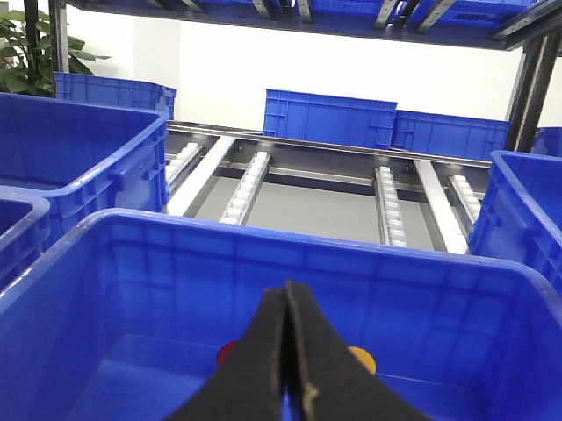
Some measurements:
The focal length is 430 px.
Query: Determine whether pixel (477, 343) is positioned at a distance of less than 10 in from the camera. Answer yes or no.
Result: no
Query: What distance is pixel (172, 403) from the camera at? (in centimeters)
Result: Depth: 41.5 cm.
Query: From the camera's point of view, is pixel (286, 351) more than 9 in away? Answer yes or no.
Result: no
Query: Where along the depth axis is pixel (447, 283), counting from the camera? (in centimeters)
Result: Its depth is about 39.9 cm.
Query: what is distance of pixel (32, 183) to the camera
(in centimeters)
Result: Approximately 76.9 cm.
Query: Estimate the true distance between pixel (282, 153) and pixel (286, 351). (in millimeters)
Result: I'd say 930 mm.
